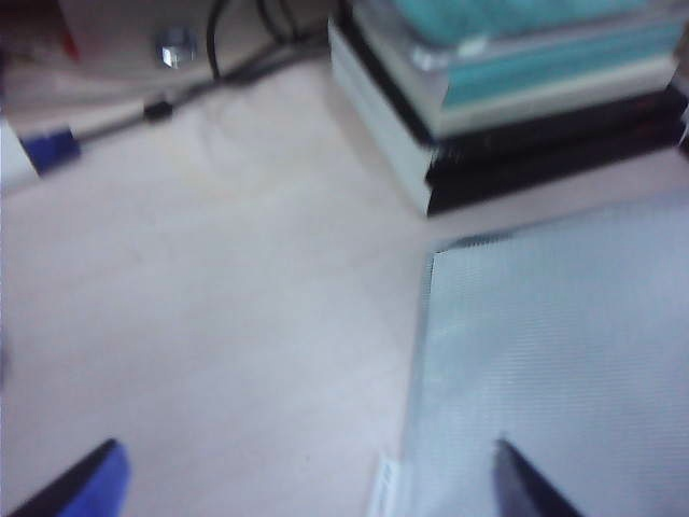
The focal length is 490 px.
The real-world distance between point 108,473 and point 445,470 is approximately 0.240 m.
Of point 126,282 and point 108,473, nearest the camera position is point 108,473.
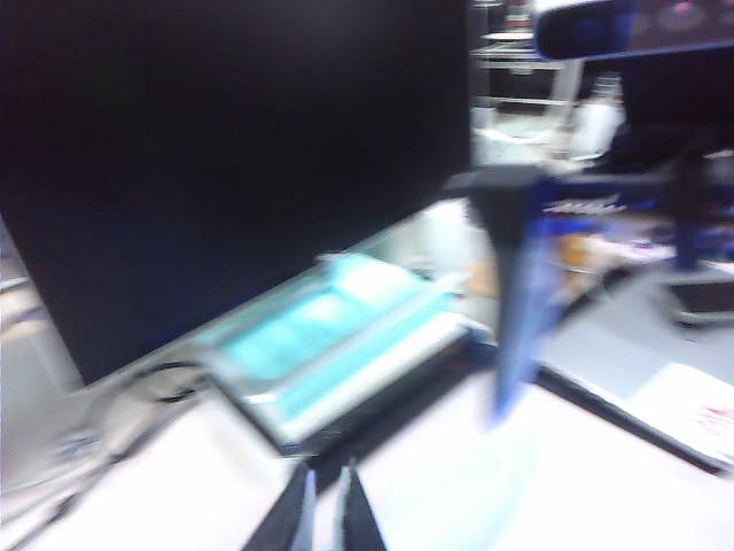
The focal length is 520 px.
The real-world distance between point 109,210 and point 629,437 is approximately 0.529 m.
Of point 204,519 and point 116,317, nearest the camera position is point 116,317.
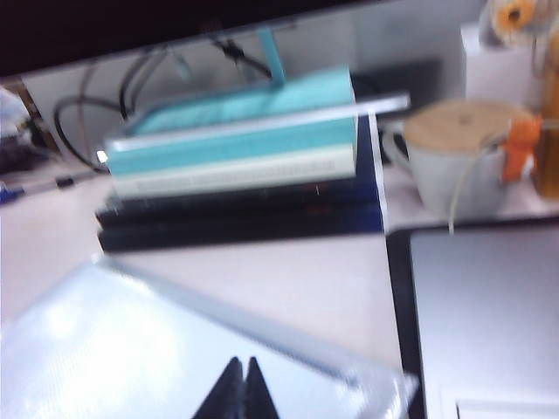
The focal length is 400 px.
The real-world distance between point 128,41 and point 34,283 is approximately 0.263 m.
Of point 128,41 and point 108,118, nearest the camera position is point 128,41.
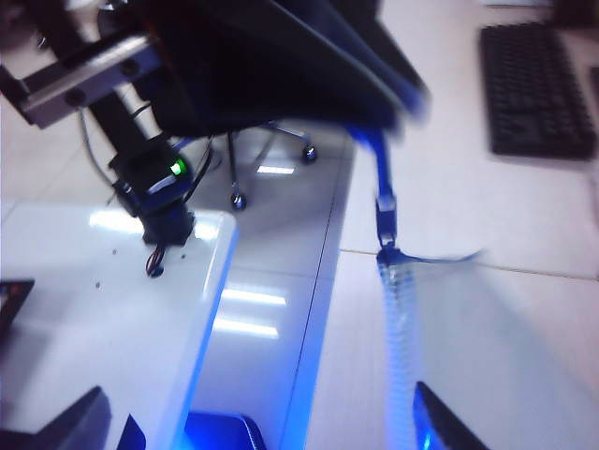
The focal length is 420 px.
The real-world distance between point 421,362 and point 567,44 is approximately 0.718 m.
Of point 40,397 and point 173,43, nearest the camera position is point 173,43.
